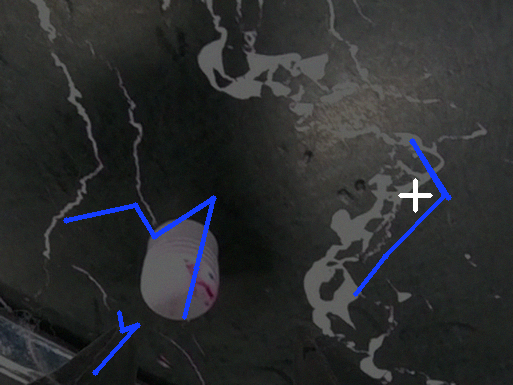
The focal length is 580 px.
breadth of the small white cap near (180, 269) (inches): 0.8
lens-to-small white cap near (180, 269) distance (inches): 5.8
